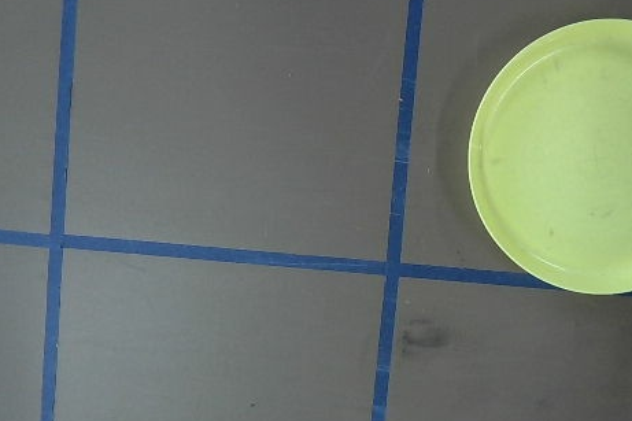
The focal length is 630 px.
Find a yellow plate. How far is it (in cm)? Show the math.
Pixel: (606, 152)
Endpoints: (606, 19), (606, 292)
Size in the image = 292 − 19 = 273 px
Real size ≈ 18.6 cm
Distance = focal length × real size / size in the image = 630 × 18.6 / 273 = 42.9 cm
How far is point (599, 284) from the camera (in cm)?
44.2
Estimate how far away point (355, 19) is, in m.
0.442
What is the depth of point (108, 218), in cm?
45.7
